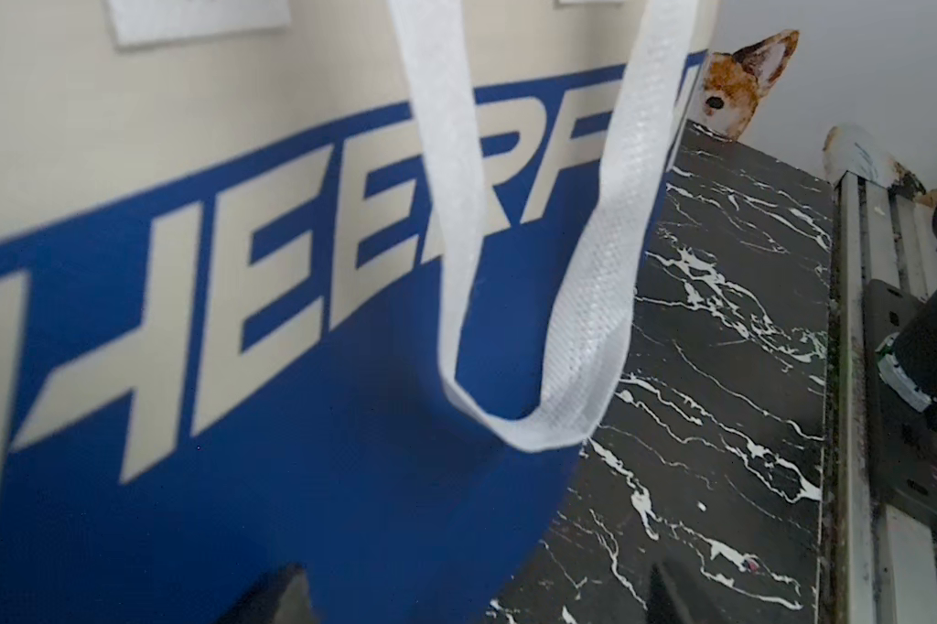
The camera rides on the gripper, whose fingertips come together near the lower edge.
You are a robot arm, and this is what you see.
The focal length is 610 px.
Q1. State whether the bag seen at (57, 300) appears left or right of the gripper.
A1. Left.

